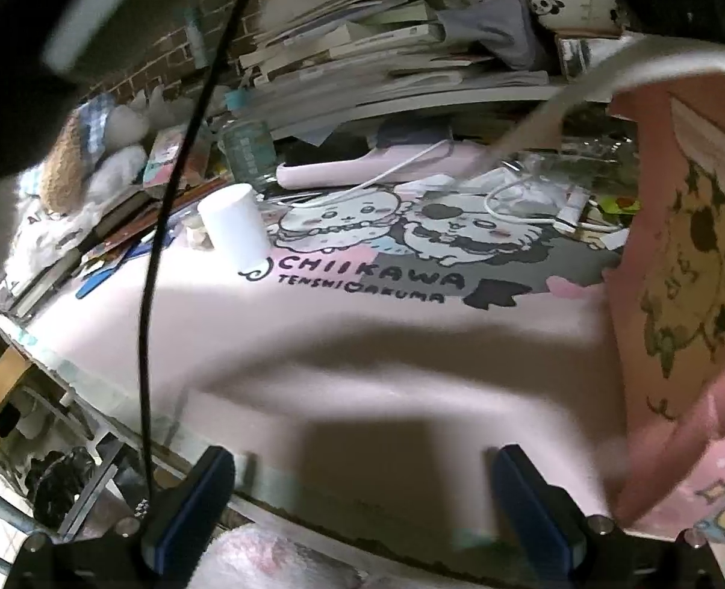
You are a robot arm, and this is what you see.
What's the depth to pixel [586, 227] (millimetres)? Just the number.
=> 222
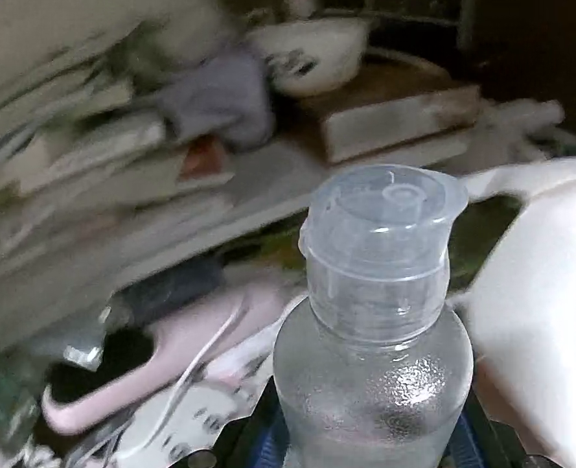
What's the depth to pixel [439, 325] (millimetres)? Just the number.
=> 81
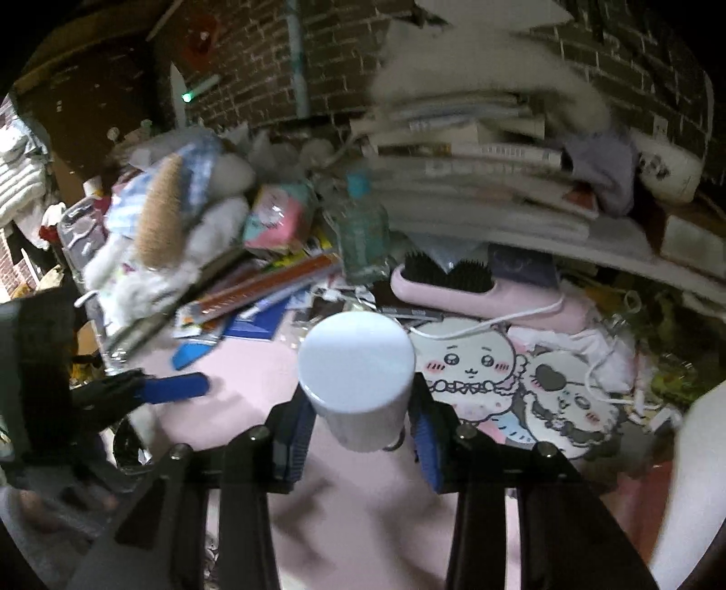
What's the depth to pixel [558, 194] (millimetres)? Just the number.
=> 201
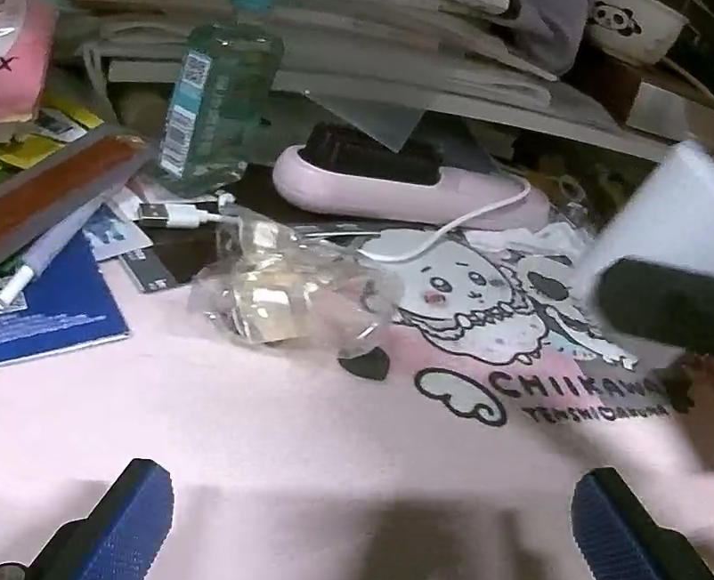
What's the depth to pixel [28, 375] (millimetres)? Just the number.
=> 146
